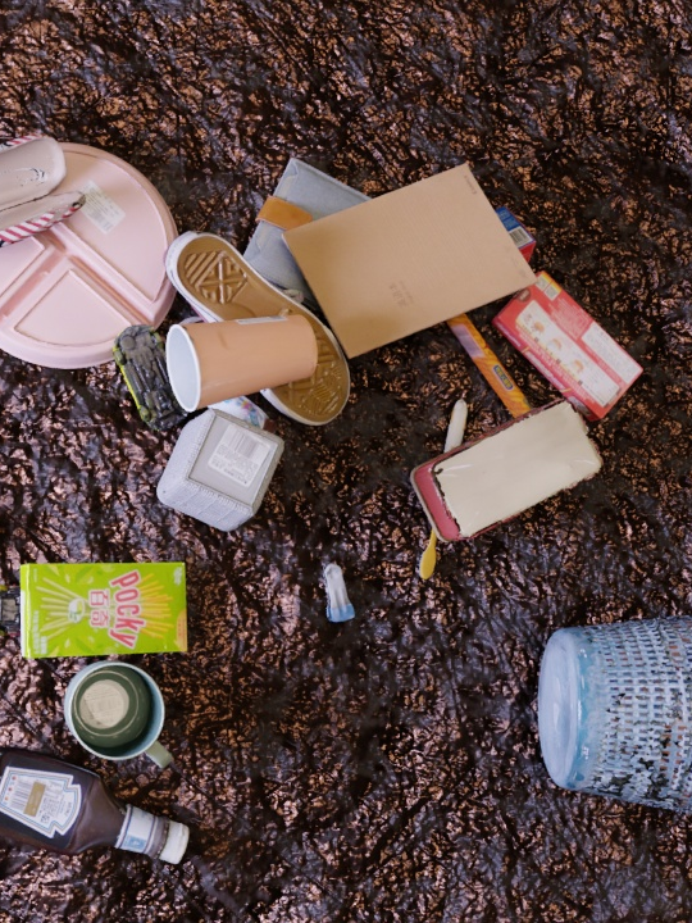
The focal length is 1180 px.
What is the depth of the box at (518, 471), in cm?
115.2
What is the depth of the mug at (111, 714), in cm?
105.6
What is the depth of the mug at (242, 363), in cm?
106.3
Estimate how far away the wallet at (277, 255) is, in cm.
118.9
